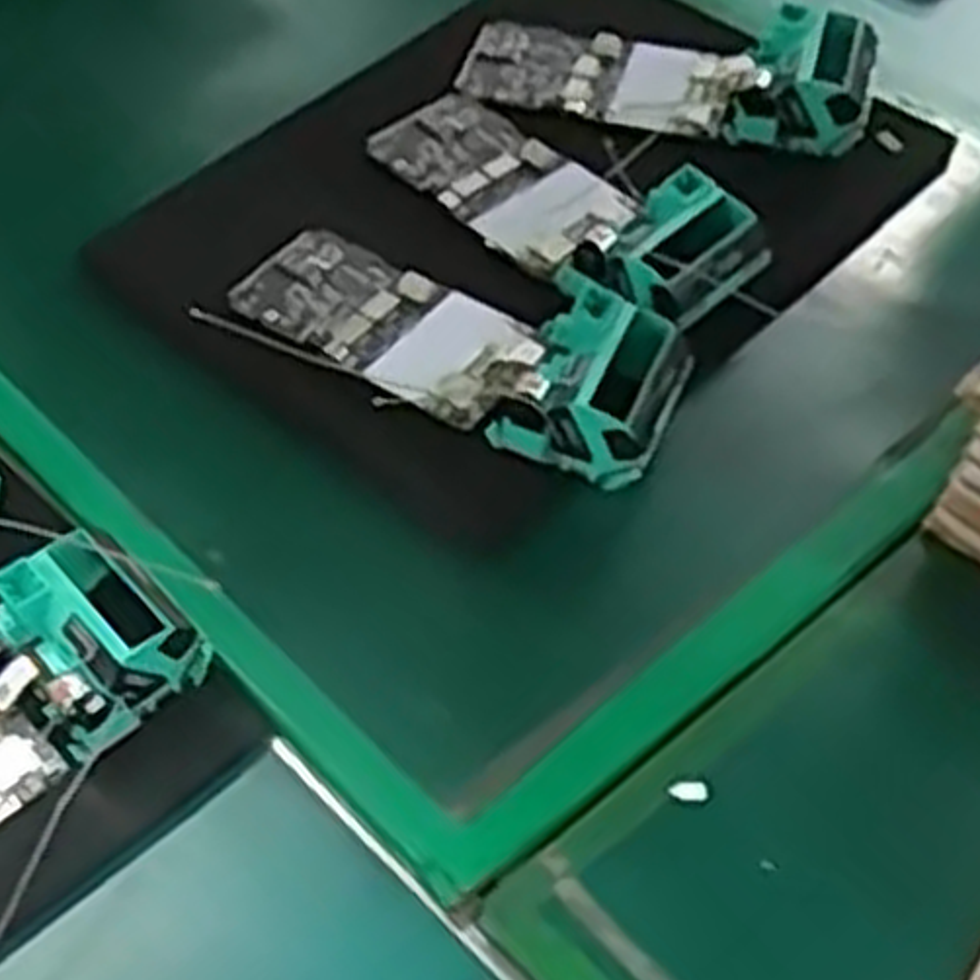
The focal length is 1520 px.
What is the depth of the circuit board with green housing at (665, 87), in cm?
73.8
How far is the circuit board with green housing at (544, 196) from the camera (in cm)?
68.3
